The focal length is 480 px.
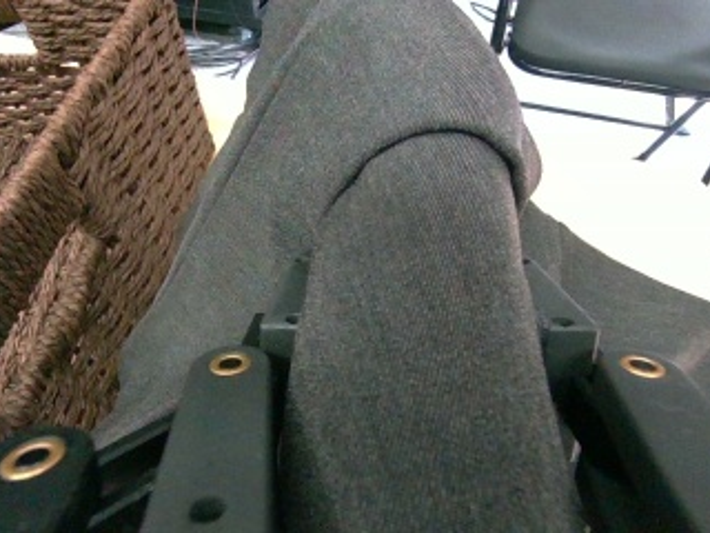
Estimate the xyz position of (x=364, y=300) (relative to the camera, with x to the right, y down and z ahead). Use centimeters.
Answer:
(0.1, 0.5, 7.1)

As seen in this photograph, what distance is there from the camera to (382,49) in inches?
3.67

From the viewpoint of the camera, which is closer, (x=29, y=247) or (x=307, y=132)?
(x=307, y=132)

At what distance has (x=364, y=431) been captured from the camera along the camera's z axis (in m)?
0.063

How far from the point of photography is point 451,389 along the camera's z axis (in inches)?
2.49

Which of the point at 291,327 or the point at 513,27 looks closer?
the point at 291,327

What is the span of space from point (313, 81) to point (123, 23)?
0.171m

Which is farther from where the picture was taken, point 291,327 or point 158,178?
point 158,178

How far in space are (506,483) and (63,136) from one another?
0.618ft

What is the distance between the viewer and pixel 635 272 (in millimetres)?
258

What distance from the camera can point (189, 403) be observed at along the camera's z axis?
0.064 meters

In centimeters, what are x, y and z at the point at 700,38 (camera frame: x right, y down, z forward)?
(54.1, -35.7, 74.6)

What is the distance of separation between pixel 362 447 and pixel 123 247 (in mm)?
202

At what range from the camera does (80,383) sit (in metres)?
0.198

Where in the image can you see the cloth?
[411, 254]

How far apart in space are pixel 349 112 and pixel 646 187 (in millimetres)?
298

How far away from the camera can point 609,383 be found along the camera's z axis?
6.8cm

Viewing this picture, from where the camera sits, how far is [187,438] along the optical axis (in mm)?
58
